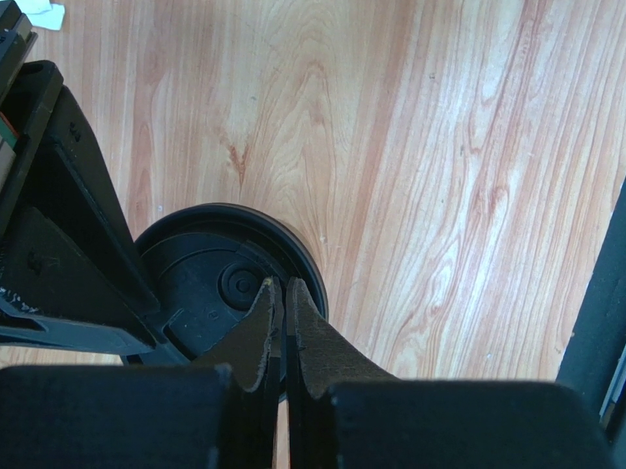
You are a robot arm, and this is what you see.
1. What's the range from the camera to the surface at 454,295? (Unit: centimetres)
The depth is 24.8 cm.
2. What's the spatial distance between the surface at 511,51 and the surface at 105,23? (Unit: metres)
0.227 m
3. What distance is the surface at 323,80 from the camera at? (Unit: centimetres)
That's 23.3 cm.
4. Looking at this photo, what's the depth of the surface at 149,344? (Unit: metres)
The camera is 0.138 m from the surface at 149,344.
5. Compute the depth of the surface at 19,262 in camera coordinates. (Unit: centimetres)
The camera is 8.0 cm from the surface at 19,262.
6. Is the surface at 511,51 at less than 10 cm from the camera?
nope
